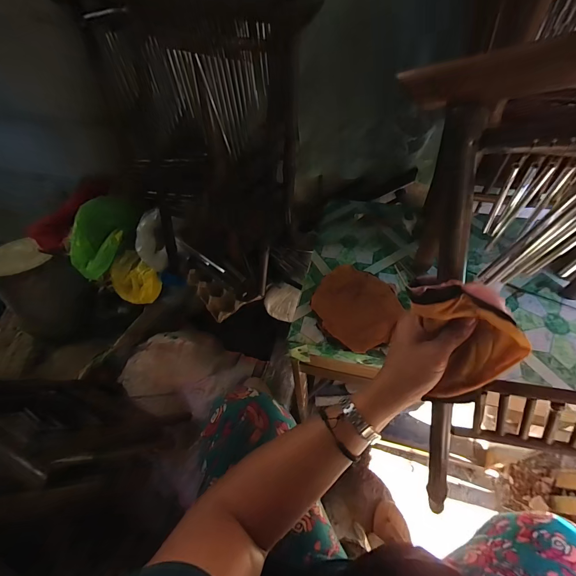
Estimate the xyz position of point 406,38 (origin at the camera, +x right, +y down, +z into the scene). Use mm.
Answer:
(204, -432, 536)

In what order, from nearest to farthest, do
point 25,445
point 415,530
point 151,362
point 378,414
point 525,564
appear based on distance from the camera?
point 378,414 → point 525,564 → point 25,445 → point 415,530 → point 151,362

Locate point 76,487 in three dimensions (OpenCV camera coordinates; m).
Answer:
(-0.466, 0.440, 0.684)

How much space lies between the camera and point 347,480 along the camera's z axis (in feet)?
2.919

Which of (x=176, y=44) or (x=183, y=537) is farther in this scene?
(x=176, y=44)

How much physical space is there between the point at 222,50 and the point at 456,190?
452 millimetres

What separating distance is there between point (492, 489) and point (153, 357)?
41.67 inches

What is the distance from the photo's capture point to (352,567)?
0.387 metres

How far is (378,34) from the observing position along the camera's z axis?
55.1cm

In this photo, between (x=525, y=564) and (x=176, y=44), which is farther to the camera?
(x=176, y=44)

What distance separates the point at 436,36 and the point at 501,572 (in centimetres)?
82.1

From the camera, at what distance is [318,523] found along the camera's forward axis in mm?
429

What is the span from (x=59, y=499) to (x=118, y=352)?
41.8 centimetres

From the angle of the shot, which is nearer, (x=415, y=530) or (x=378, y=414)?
(x=378, y=414)

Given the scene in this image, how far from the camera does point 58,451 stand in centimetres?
58.2

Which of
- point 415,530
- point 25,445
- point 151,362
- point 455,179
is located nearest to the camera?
point 455,179

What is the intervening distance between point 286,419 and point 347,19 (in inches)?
26.84

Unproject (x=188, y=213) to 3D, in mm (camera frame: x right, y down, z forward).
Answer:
(-232, -173, 723)

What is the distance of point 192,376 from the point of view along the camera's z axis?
98.1 centimetres

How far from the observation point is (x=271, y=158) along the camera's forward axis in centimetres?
67.4

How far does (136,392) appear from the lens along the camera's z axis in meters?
0.942

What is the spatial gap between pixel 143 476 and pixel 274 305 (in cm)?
58.1

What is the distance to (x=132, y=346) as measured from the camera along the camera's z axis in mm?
1027
